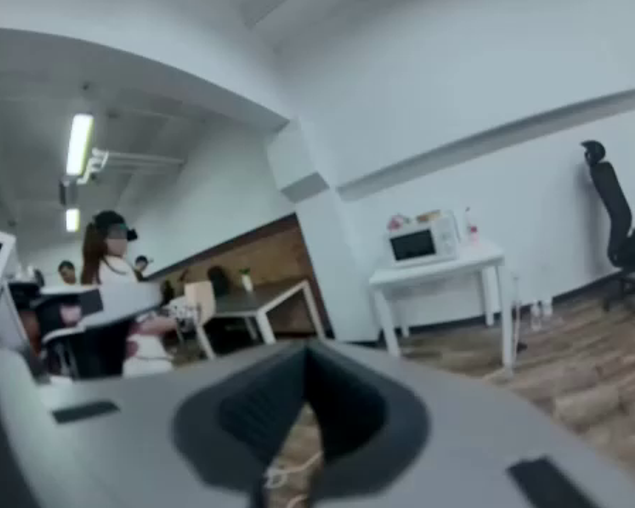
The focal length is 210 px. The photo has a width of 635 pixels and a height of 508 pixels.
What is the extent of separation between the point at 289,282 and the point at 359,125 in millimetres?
1653

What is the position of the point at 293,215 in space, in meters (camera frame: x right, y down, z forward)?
(-0.251, -0.401, 2.170)

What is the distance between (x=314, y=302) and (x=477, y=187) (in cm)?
186.3

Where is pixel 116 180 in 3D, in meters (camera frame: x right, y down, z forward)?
(-3.724, -1.303, 2.829)

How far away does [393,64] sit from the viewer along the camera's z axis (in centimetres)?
123.5

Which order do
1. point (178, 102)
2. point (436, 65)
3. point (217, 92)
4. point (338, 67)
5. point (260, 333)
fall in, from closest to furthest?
point (217, 92) → point (436, 65) → point (338, 67) → point (178, 102) → point (260, 333)

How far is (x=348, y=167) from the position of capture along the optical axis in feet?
5.33

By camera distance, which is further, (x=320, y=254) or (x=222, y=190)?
(x=222, y=190)

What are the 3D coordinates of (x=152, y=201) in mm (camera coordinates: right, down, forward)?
(-3309, -1003, 3451)

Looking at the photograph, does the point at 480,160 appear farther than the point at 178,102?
No

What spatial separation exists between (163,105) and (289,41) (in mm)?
1700

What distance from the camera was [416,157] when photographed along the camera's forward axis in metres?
1.50

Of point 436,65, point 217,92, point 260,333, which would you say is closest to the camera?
point 217,92

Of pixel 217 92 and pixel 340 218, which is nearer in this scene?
pixel 217 92

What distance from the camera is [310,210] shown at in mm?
1842

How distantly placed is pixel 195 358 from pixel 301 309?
174.5 cm

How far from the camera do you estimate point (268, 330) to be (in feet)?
5.31

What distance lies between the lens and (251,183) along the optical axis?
2170 millimetres

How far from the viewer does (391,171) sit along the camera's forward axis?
1619 mm

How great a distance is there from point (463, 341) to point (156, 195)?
4.94 metres

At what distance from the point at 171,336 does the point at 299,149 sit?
4.02m

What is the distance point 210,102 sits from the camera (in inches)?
41.44

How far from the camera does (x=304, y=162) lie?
5.239 ft
